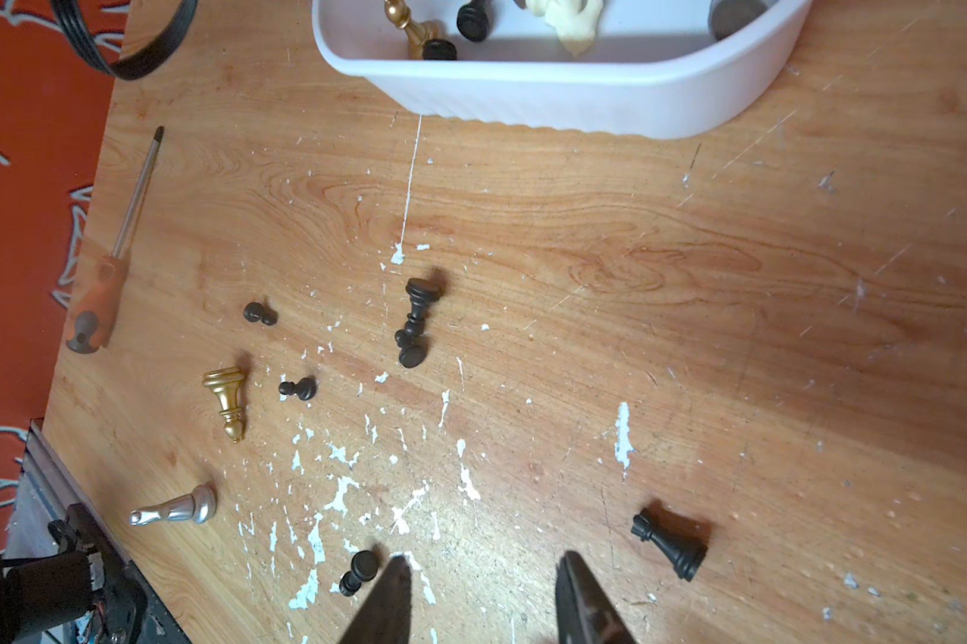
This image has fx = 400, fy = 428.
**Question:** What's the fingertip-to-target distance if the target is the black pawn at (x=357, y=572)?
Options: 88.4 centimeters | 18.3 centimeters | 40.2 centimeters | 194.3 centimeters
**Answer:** 18.3 centimeters

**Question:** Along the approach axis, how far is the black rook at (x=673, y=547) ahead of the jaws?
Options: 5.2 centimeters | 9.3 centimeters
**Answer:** 5.2 centimeters

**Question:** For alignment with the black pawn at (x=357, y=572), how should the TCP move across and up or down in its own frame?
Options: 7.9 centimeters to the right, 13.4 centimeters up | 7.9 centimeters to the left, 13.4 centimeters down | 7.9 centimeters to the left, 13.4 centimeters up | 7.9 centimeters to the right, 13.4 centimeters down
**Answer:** 7.9 centimeters to the left, 13.4 centimeters down

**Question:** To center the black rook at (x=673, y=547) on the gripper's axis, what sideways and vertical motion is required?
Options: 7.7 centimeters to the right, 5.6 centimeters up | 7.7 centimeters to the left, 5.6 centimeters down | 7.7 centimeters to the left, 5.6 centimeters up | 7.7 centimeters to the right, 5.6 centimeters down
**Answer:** 7.7 centimeters to the right, 5.6 centimeters down

